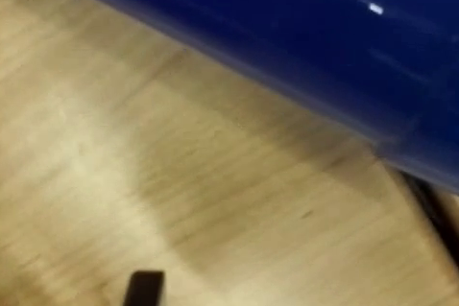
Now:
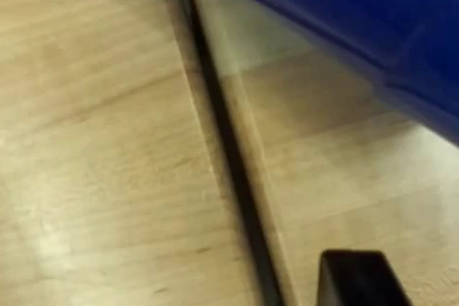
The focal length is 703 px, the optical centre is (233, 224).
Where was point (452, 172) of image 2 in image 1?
out of view
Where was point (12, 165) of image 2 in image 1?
[125, 132]
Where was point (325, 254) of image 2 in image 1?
moved
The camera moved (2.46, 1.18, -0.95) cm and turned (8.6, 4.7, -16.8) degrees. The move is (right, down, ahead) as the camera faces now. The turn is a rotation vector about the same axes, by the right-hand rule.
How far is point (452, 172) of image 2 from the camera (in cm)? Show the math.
Match in image 1: out of view, so can't triangulate
Depth by eye ≈ 22.8 cm
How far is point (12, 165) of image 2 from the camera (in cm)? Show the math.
Match in image 1: (125, 132)
Lens distortion: small
Corrected for the turn = (125, 132) rotated by (-8.6, -4.7, 16.8) degrees = (84, 200)
Parallax in x = 84 - 12 = 72 px
Pixels from centre = 84 - 233 = -149 px
Depth = (focal length · move right - pixels from centre · move ahead) / parallax = (703 · 2.46 - (-149) · (-0.95)) / 72 = (1729.38 - 141.55) / 72 = 1587.83 / 72 = 22.1 cm
